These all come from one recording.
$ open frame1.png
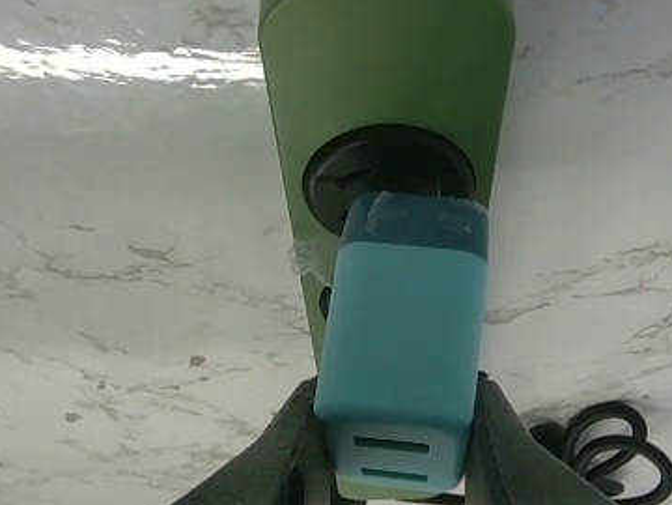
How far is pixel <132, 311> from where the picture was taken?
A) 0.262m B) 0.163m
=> A
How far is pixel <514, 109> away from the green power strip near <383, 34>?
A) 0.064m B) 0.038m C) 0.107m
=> A
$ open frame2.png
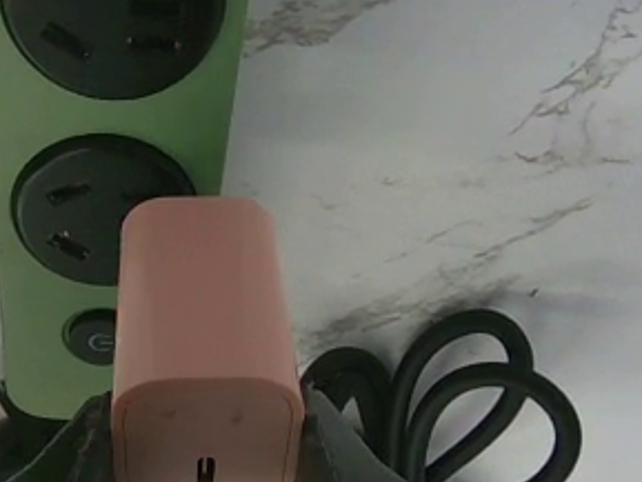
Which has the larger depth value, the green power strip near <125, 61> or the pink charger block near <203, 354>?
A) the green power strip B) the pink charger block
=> A
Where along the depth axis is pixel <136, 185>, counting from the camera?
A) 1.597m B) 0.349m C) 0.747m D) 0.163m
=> D
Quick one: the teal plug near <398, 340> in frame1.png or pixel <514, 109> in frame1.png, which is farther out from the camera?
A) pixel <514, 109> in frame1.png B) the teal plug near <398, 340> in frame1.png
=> A
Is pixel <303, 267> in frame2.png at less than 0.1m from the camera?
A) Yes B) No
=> B
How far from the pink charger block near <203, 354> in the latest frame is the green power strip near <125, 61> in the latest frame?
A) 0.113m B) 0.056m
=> B
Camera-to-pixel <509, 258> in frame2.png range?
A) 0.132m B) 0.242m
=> B
